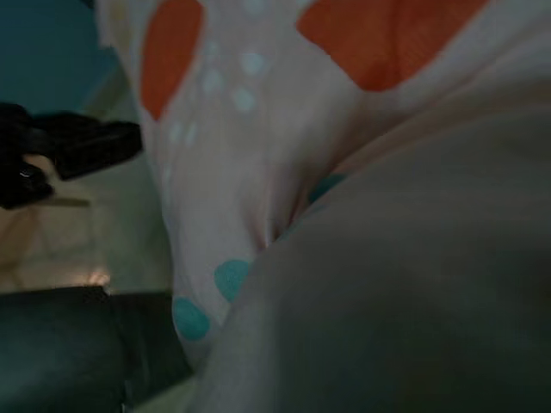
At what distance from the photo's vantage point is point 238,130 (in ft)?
0.397

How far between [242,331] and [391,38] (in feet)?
0.276

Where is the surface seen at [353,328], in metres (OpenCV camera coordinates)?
(0.015, 0.025, 0.068)

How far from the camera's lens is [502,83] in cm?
10.1

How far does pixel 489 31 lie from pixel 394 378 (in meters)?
0.093

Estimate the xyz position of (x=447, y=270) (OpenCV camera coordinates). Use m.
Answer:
(0.035, 0.014, 0.071)

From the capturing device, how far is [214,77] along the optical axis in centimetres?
12.5

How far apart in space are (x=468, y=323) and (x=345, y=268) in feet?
0.084

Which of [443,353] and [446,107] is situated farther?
[446,107]

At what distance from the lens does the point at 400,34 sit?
9.3 cm

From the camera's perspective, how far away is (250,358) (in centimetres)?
7.4

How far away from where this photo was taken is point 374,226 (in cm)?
8.4

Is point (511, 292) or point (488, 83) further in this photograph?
point (488, 83)

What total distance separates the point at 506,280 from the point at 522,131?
44 mm

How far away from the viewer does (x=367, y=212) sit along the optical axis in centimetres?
8.7

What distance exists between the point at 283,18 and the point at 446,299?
0.094 metres

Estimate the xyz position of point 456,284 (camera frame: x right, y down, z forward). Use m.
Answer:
(0.035, 0.016, 0.068)

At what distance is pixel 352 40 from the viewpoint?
3.72 inches

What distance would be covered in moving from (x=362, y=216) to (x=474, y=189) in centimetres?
2.6

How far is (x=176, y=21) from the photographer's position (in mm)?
153
